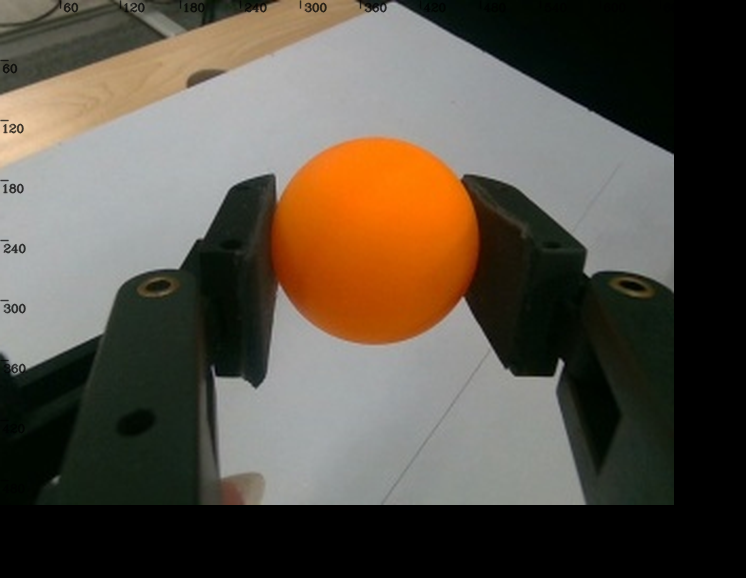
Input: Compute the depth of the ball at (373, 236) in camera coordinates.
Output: 0.090 m
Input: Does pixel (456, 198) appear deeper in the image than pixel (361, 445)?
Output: No
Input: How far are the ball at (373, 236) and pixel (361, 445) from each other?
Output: 0.163 m
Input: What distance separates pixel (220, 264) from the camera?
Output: 0.080 m
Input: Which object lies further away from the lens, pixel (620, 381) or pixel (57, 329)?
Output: Pixel (57, 329)
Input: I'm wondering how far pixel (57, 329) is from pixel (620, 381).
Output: 0.248 m
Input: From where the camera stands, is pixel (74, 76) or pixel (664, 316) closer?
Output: Pixel (664, 316)
